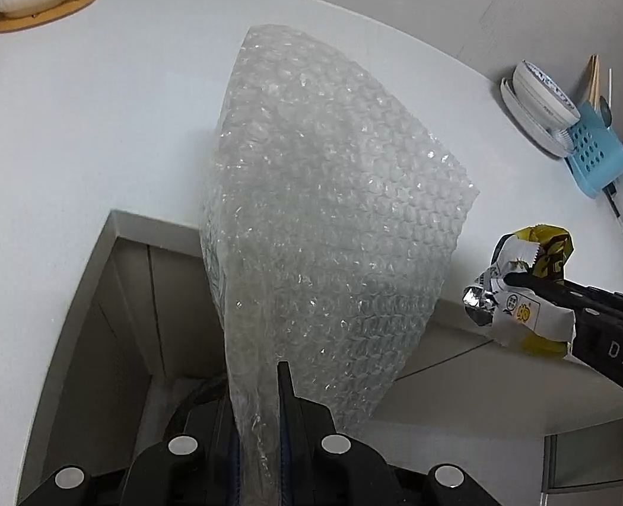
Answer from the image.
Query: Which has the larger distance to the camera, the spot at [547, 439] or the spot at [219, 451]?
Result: the spot at [547, 439]
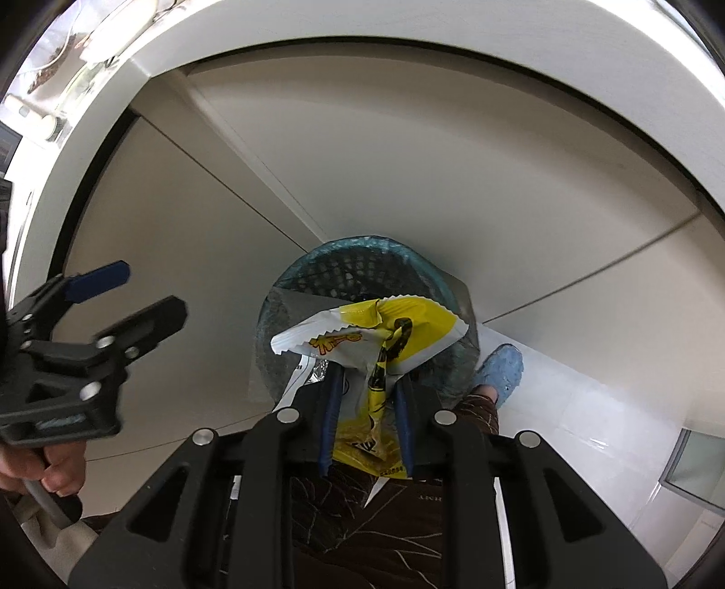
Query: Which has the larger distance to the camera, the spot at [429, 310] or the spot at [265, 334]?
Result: the spot at [265, 334]
